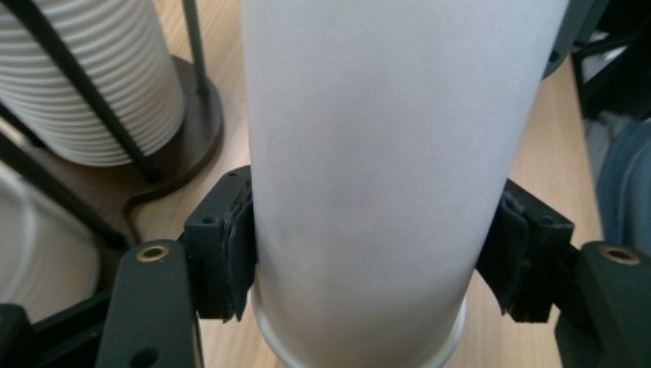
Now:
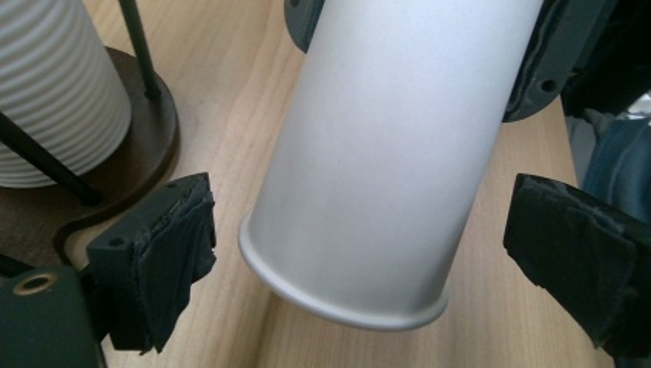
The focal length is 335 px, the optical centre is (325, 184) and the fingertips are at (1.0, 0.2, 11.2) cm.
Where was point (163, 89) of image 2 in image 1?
[211, 88]
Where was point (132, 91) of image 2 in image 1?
[186, 89]
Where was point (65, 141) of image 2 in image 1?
[138, 126]
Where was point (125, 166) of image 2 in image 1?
[179, 151]
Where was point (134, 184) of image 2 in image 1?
[186, 167]
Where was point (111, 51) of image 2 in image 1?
[174, 57]
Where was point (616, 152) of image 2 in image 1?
[629, 152]
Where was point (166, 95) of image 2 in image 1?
[213, 93]
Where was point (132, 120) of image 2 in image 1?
[186, 113]
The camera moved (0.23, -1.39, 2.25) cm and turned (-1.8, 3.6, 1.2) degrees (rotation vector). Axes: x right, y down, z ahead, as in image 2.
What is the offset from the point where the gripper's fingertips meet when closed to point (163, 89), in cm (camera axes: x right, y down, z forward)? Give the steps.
Match in image 1: (211, 88)
Lens distortion: small
Without the rotation = (211, 88) rotated by (1.8, -3.6, -1.2) degrees = (184, 77)
Shift in x = 184 - 163 = 21 px
Pixels from centre = 184 - 325 = -141 px
Depth = (focal length * move right - pixels from centre * move ahead) / shift = (335 * 0.23 - (-141) * 2.25) / 21 = (77.05 - (-317.25)) / 21 = 394.3 / 21 = 18.8 cm
Right of the camera = (x - centre x) * depth / focal length = (163 - 325) * 18.8 / 335 = -9.1 cm
Down from the camera = (y - centre y) * depth / focal length = (89 - 184) * 18.8 / 335 = -5.3 cm
From the fingertips = (right, down, depth) - fingertips = (-9.1, -5.3, 18.8) - (1.0, 0.2, 11.2) = (-10.1, -5.5, 7.6) cm
Between the fingers? no
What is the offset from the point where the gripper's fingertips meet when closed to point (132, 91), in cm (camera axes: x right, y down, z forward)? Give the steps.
Match in image 1: (186, 89)
Lens distortion: small
Without the rotation = (186, 89) rotated by (1.8, -3.6, -1.2) degrees = (157, 78)
Shift in x = 157 - 132 = 25 px
Pixels from centre = 157 - 325 = -168 px
Depth = (focal length * move right - pixels from centre * move ahead) / shift = (335 * 0.23 - (-168) * 2.25) / 25 = (77.05 - (-378)) / 25 = 455.05 / 25 = 18.2 cm
Right of the camera = (x - centre x) * depth / focal length = (132 - 325) * 18.2 / 335 = -10.5 cm
Down from the camera = (y - centre y) * depth / focal length = (91 - 184) * 18.2 / 335 = -5.1 cm
From the fingertips = (right, down, depth) - fingertips = (-10.5, -5.1, 18.2) - (1.0, 0.2, 11.2) = (-11.5, -5.3, 7.0) cm
Between the fingers? no
